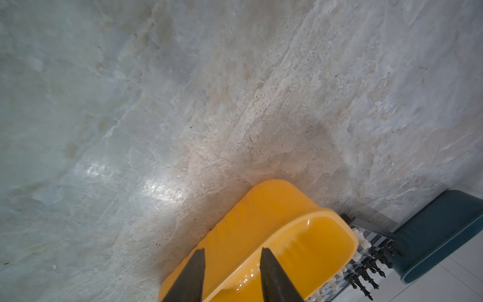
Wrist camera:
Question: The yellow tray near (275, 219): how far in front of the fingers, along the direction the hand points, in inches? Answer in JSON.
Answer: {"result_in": 1.8}

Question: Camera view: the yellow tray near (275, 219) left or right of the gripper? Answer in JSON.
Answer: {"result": "right"}

